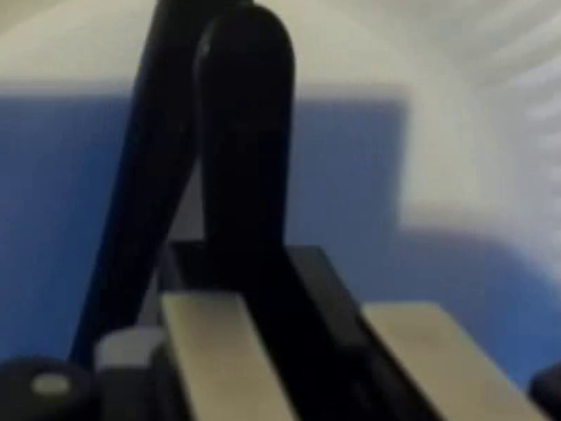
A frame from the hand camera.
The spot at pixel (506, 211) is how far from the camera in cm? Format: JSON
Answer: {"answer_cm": 23.6}
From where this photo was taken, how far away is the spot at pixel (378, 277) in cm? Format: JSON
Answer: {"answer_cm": 23.5}
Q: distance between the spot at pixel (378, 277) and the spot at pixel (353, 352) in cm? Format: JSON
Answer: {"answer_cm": 9.5}
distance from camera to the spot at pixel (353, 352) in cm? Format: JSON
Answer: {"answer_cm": 14.1}
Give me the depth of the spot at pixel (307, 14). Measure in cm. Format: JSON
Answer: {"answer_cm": 21.1}
